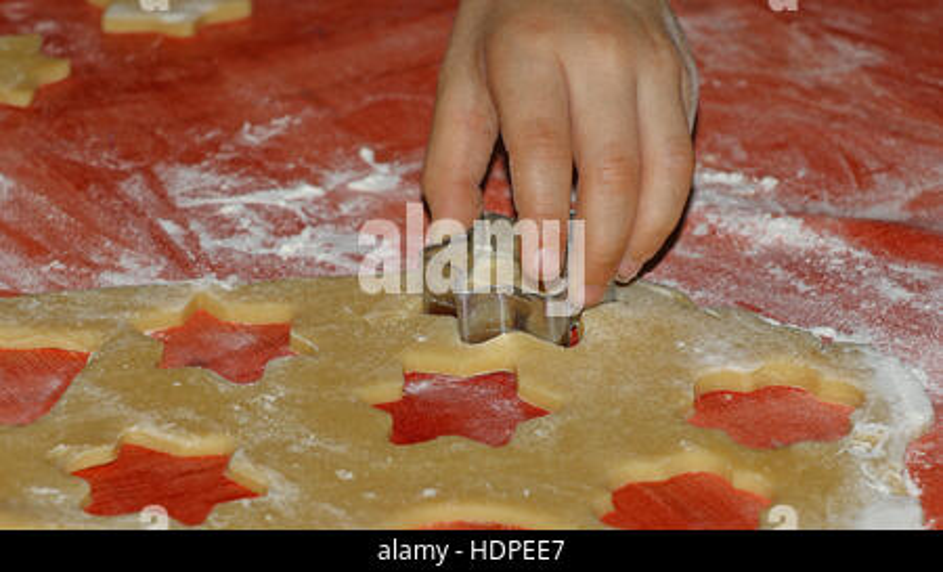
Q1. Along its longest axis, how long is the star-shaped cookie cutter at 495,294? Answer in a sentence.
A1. It comes to about 5.0 cm.

